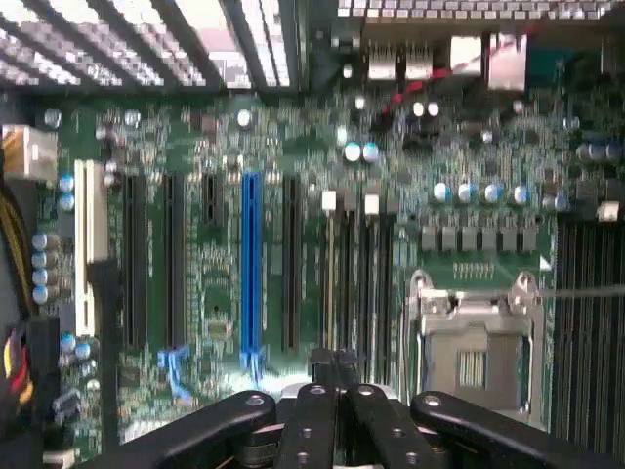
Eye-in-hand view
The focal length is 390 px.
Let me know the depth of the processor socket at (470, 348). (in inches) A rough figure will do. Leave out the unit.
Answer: 8
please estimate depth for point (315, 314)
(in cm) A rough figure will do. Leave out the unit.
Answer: 20
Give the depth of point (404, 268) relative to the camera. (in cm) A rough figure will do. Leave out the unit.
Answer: 20
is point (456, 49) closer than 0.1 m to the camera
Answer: no
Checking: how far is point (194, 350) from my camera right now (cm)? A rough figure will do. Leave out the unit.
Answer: 20
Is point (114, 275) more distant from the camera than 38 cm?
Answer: no
